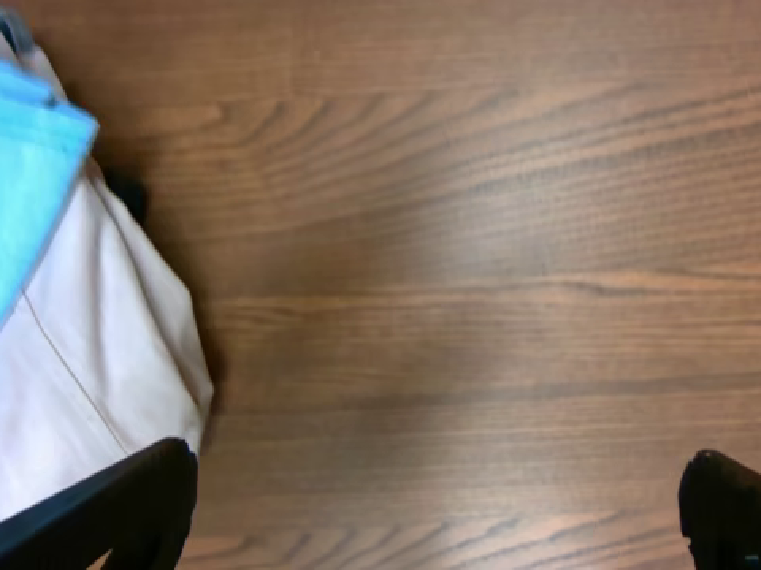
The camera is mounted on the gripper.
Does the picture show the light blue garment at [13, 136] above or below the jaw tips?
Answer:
above
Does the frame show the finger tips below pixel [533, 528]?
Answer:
no
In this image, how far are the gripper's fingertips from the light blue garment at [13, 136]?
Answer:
23.9 centimetres
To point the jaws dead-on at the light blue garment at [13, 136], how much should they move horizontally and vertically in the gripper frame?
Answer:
left: 18.2 centimetres, then up: 3.4 centimetres
